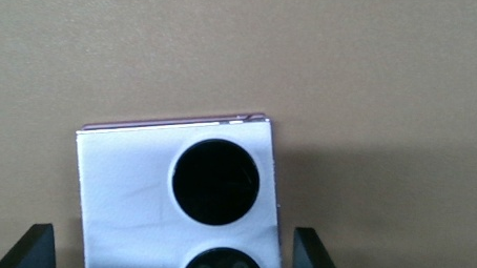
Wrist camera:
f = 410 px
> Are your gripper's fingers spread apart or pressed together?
Spread apart
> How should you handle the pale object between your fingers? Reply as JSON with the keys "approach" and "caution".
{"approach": "Close the fingers evenly on its left and right sides", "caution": "Grip gently and avoid scraping its face"}
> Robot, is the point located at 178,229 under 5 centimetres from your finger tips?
Yes.
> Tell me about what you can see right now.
A pale, straight-edged object with round black areas on its face is near the bottom of the view, against a plain brownish surface. The dark tips of my gripper are on either side of it, and a soft shadow falls to the right.
